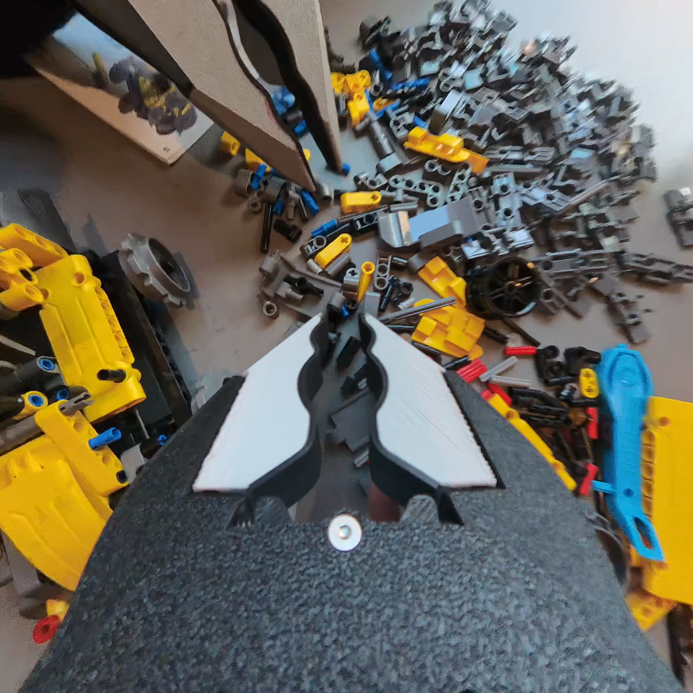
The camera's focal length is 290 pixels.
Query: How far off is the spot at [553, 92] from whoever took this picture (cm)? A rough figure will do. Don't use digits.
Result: eighteen centimetres
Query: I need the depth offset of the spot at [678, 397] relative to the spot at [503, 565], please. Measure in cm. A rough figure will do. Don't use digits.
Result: eleven centimetres
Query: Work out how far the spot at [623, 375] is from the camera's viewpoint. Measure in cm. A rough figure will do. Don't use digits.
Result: fifteen centimetres
